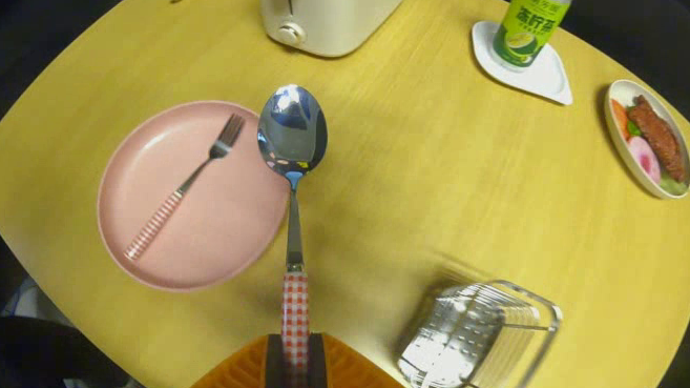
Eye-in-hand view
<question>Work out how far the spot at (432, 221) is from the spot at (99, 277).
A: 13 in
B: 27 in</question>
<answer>A</answer>
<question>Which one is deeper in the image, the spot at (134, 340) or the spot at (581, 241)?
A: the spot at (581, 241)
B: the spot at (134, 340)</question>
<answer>A</answer>
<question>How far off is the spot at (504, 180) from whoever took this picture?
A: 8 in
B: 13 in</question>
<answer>B</answer>
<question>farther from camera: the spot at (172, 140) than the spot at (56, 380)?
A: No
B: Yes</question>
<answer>A</answer>
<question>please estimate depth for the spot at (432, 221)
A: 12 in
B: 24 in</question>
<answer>A</answer>
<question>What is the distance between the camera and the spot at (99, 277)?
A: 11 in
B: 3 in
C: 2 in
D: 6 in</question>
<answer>A</answer>
